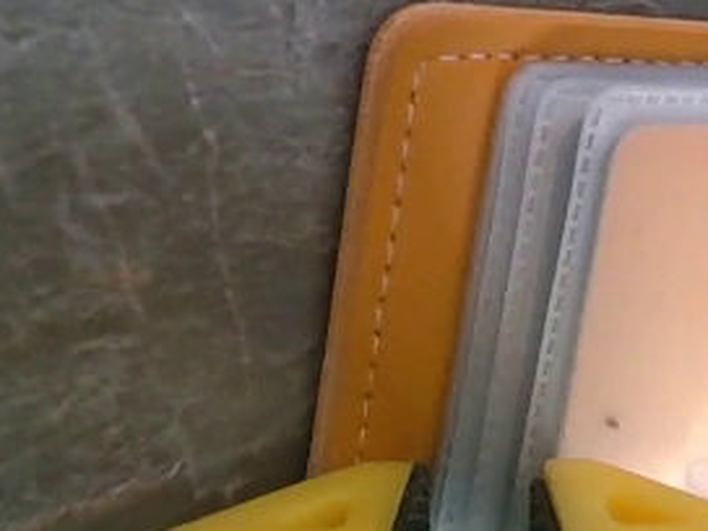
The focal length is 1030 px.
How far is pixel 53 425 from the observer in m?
0.080

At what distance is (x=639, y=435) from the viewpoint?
98mm

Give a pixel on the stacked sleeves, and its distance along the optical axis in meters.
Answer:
(501, 282), 0.087 meters

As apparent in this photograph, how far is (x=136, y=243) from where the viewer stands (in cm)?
7.7

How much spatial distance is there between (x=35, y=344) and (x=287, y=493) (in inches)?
0.91

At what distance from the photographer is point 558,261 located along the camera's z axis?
0.087 m

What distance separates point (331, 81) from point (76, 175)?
0.020 meters

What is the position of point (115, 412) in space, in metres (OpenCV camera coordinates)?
(-0.018, 0.011, 0.083)

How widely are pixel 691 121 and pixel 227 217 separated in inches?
1.59

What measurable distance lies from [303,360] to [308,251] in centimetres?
1.0

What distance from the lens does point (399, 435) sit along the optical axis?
9.2 cm

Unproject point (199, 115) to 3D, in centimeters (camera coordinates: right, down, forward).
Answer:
(-1.1, -1.1, 7.5)

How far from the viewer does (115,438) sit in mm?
84

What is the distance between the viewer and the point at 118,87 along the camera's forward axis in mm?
71

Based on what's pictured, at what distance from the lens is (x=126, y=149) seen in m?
0.074
